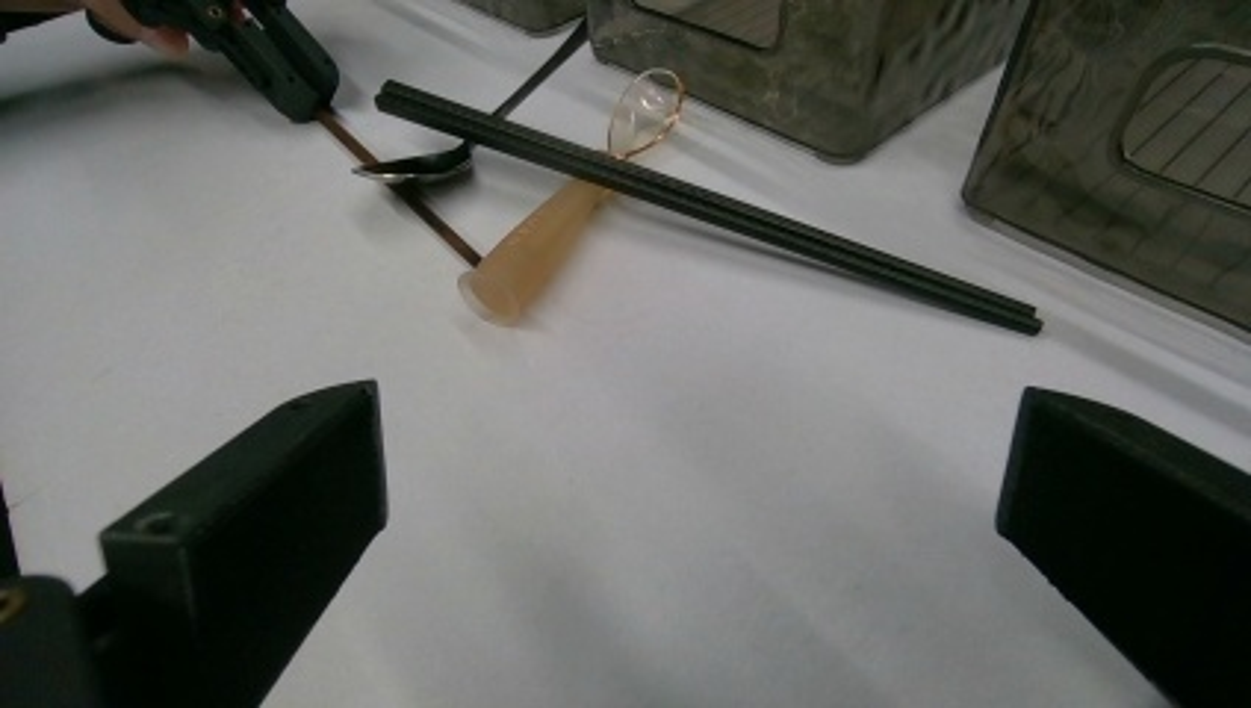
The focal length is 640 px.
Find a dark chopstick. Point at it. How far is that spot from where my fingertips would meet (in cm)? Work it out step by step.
Where the fingertips would meet: pixel (675, 403), depth ≈ 11.2 cm
Dark chopstick: pixel (405, 101), depth ≈ 23.8 cm
Ahead = object depth − fingertip depth = 23.8 − 11.2 = 12.6 cm
Right of the fingertips ≈ -9.0 cm
Down from the fingertips ≈ -10.3 cm
Distance = √(ahead² + right² + down²) = √(12.6² + (-9.0)² + (-10.3)²) = 18.6 cm
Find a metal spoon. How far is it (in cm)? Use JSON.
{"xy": [432, 169], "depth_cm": 23.9}
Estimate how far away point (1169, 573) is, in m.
0.07
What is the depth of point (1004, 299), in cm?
17.5
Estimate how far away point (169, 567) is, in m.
0.05
